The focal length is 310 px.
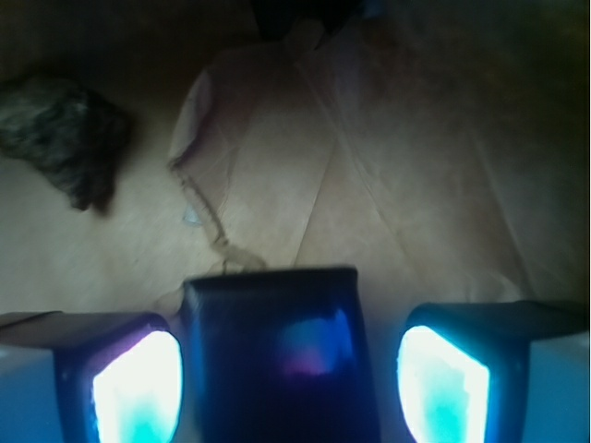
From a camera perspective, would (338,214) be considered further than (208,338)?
Yes

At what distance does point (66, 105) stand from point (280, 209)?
6.5 cm

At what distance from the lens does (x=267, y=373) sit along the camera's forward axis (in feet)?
0.216

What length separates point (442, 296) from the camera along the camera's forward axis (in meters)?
0.097

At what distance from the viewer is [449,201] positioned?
9.8 cm

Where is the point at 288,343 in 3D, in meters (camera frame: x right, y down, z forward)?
(0.002, 0.026, 0.068)

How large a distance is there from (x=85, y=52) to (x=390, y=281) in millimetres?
127

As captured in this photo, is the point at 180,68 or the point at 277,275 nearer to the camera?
the point at 277,275

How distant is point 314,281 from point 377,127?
0.191 ft

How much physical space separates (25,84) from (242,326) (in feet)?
0.277

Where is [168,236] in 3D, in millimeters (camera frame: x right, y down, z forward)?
(-35, 3, 95)

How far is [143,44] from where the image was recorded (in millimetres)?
102

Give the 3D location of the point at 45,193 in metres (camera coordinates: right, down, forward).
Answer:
(-0.076, -0.011, 0.094)

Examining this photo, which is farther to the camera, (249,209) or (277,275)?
(249,209)

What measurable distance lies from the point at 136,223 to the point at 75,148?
2.8 centimetres

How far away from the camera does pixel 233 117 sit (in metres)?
0.101

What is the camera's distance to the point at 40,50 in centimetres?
9.0

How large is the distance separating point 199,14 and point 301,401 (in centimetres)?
12.3

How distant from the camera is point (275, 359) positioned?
6.6 cm

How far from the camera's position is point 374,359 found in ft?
0.304

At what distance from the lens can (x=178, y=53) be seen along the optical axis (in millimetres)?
104
